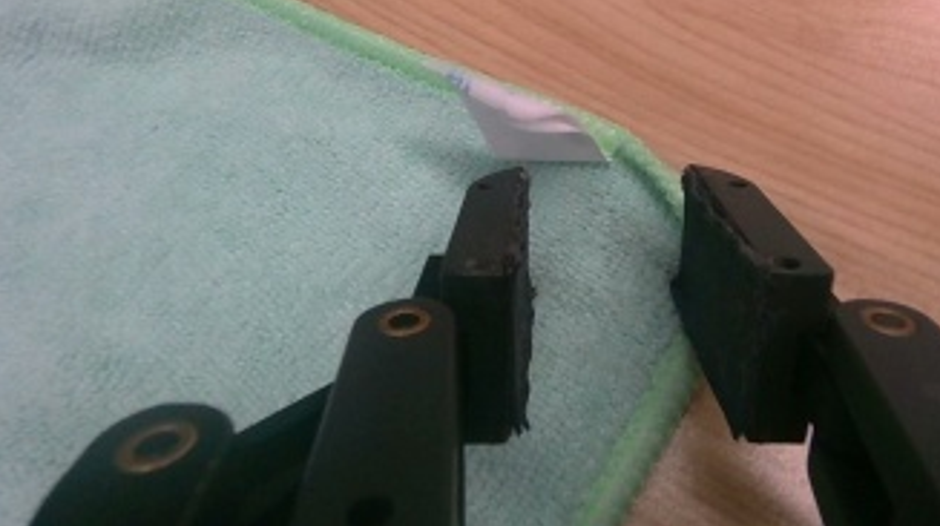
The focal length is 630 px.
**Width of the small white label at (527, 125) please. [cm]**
1.1cm

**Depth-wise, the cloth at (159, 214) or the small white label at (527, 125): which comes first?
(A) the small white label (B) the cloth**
A

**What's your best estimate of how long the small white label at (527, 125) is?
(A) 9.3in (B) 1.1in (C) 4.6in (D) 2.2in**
B

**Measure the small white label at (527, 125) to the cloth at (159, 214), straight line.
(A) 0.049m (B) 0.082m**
B

